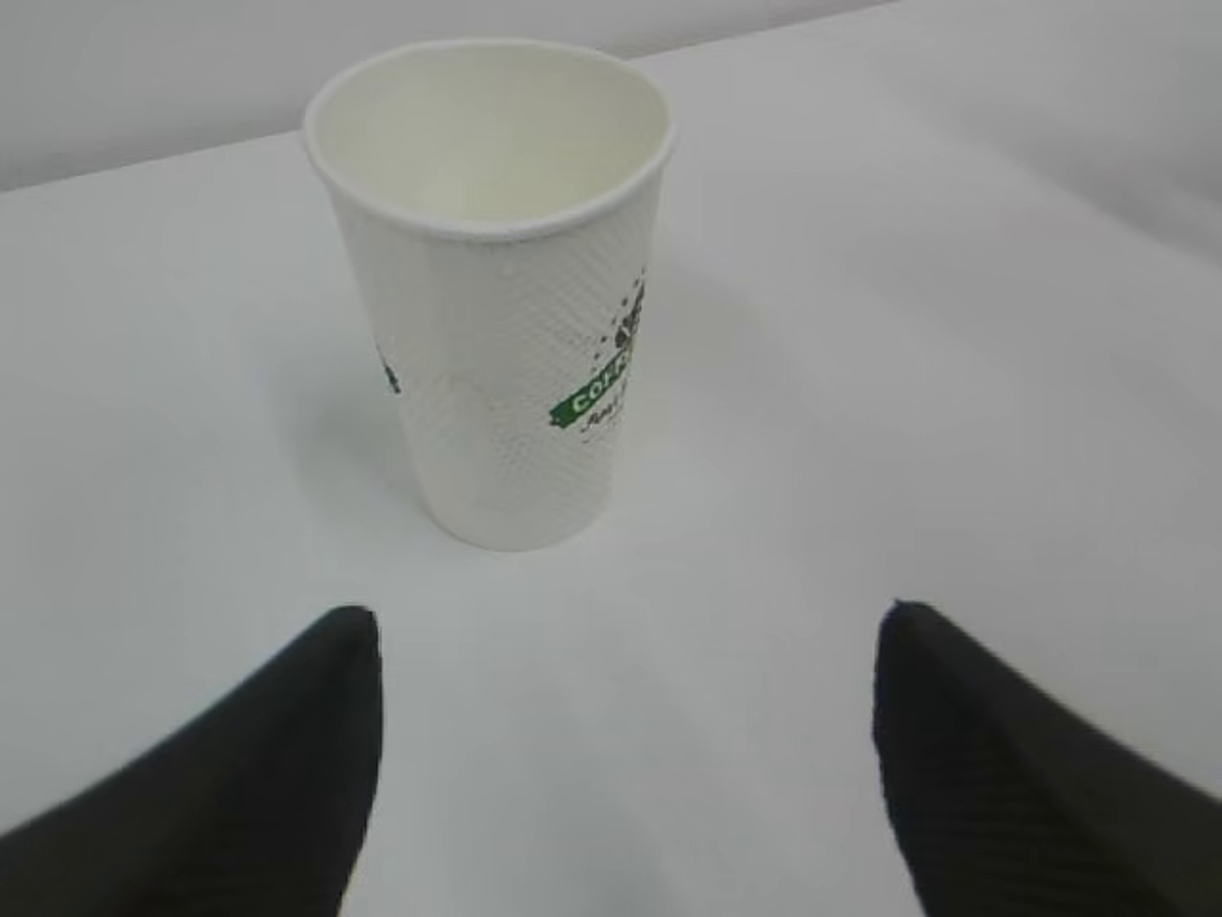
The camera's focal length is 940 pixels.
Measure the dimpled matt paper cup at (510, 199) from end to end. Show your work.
Real span ≈ 12.5 cm
Edge pixels: (457, 41), (609, 492)
Span in the image = √((609 - 457)² + (492 - 41)²) = 476 px
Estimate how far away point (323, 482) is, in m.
0.281
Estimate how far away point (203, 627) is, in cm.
24.4
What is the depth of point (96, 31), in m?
0.400
